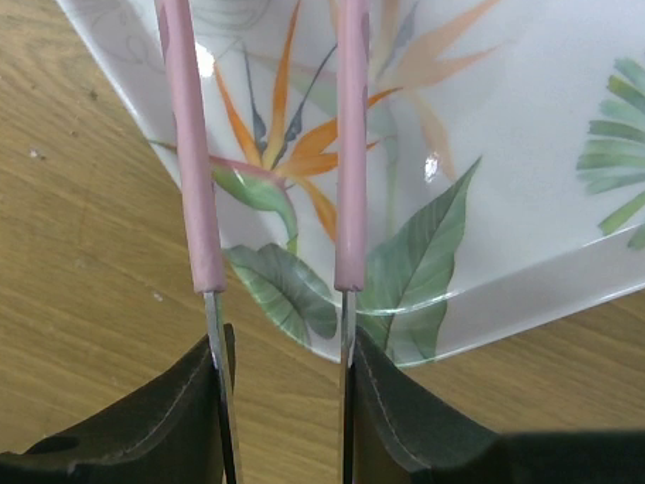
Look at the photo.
Operator: How far does the spot at (x=463, y=130) lie from the point of view of this shot? (in inches) Digits only.
Robot: 6.6
Operator: Estimate how far from the lens the spot at (x=623, y=279) is. (in inches) Digits only.
Robot: 6.8
Operator: Give me the range from the camera to the spot at (x=419, y=210). (in inches) Digits only.
Robot: 7.0
Operator: which of the spot at (x=277, y=406) and the spot at (x=446, y=92) does the camera see from farther away
Robot: spot at (x=277, y=406)
Operator: What's the straight distance from the spot at (x=277, y=406) over to the spot at (x=456, y=364)? (in inches) Digits only.
Robot: 2.9
Operator: Depth order question: does the spot at (x=456, y=364) come after the spot at (x=596, y=96) going away from the camera? Answer yes or no.
Robot: yes
Operator: The spot at (x=446, y=92) is how far from the spot at (x=623, y=279)? (in inches) Digits only.
Robot: 3.1
